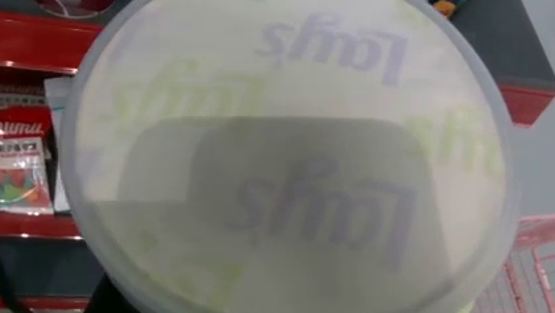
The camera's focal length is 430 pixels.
Is the spot at [30, 264] more than 50 centimetres from where the picture was taken? (Y/N)
=> Y
distance the spot at [54, 58] and the spot at [32, 292]
No need to be exact.
=> approximately 82 centimetres
Is the spot at [530, 180] at less than 300 centimetres from the camera? (Y/N)
=> Y
between the spot at [533, 53] and the spot at [32, 292] which is further from camera
=> the spot at [32, 292]
Depth to the spot at [37, 233], please. No need to be exact.
=> approximately 64 centimetres
From this vantage point, how far off is the spot at [539, 131]? No need to be exact.
=> approximately 191 centimetres
